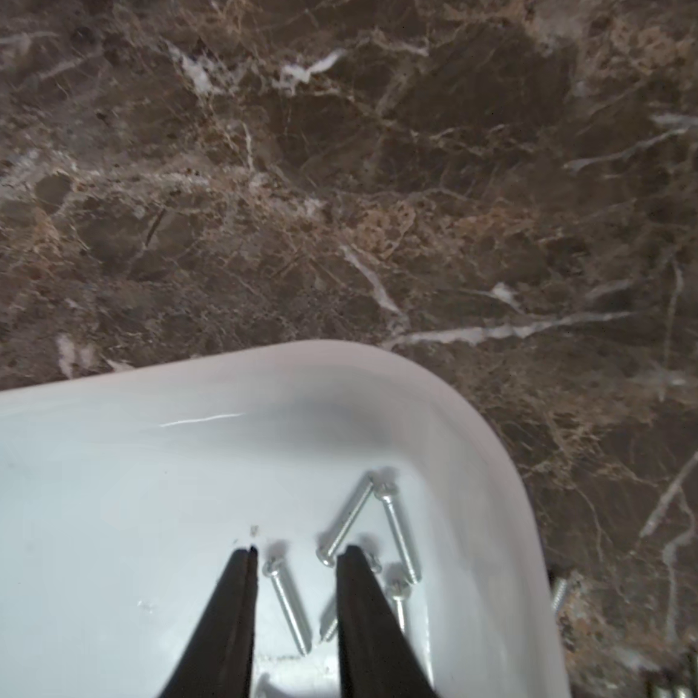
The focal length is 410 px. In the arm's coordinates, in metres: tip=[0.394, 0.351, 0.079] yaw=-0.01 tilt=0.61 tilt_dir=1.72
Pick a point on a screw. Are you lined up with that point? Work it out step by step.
Screw: at (276, 565)
Where the gripper would land if lowered vertically: (309, 505)
Error right in the picture ≈ -0.013 m
Error up in the picture ≈ -0.022 m
Picture right, in the arm's axes = (cos(yaw), sin(yaw)) = (cos(-0.01), sin(-0.01)) = (1.000, -0.010)
Picture up, in the arm's axes = (-sin(yaw), cos(yaw)) = (0.010, 1.000)
Move = error right · picture right + error up · picture up = -0.013 · (1.000, -0.010) + (-0.022) · (0.010, 1.000) = (-0.013, -0.022) m
Target = tip + move = (0.394, 0.351) + (-0.013, -0.022) = (0.381, 0.329) m
Length of the move = √((-0.013)² + (-0.022)²) = 0.026 m
Lined up (within 0.02 m)? 0.026 ≥ 0.02, so no
